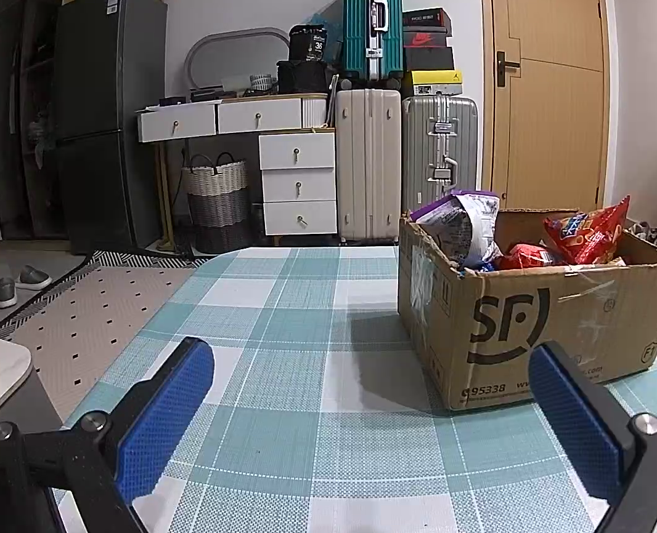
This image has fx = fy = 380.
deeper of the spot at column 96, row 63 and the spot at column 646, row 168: spot at column 646, row 168
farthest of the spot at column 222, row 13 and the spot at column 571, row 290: spot at column 222, row 13
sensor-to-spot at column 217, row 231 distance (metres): 1.7
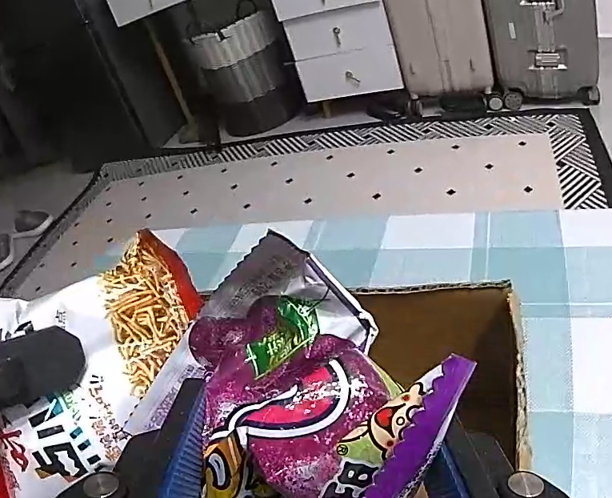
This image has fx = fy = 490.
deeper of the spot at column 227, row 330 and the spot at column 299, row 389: spot at column 227, row 330
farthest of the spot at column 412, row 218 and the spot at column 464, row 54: spot at column 464, row 54
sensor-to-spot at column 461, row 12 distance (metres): 1.3
